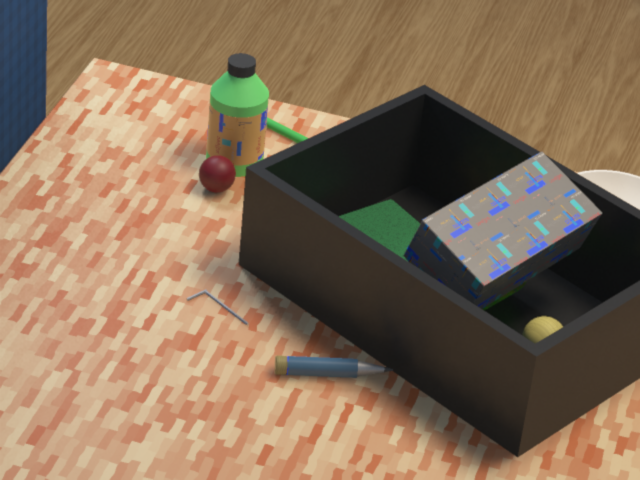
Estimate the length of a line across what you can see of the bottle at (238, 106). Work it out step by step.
Physical size ≈ 12.3 cm
Edges: (234, 166), (242, 53)
Size in pixels = √((242 - 234)² + (166 - 53)²) = 113 px
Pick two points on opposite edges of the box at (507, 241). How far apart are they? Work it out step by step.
Physical size ≈ 10.3 cm
Edges: (475, 190), (530, 278)
Size in pixels = √((530 - 475)² + (278 - 190)²) = 104 px
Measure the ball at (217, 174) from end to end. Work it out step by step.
Physical size ≈ 3.9 cm
Edges: (217, 155), (217, 192)
Size in pixels = 192 - 155 = 37 px
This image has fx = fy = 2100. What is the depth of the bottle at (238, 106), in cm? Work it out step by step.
Distance from the camera = focal length × physical size / size in pixels = 2100 × 12.3 / 113 = 228.6 cm
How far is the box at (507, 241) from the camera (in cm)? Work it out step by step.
Distance from the camera = focal length × physical size / size in pixels = 2100 × 10.3 / 104 = 208.0 cm
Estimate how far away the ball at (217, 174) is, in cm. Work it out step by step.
Distance from the camera = focal length × physical size / size in pixels = 2100 × 3.9 / 37 = 221.4 cm
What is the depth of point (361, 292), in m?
2.012
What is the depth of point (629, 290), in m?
1.959
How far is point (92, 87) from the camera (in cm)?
239.4
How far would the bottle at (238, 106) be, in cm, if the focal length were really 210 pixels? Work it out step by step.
Distance from the camera = focal length × physical size / size in pixels = 210 × 12.3 / 113 = 22.9 cm
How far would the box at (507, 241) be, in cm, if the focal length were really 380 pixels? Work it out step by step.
Distance from the camera = focal length × physical size / size in pixels = 380 × 10.3 / 104 = 37.6 cm
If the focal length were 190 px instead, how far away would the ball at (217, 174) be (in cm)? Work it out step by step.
Distance from the camera = focal length × physical size / size in pixels = 190 × 3.9 / 37 = 20.0 cm
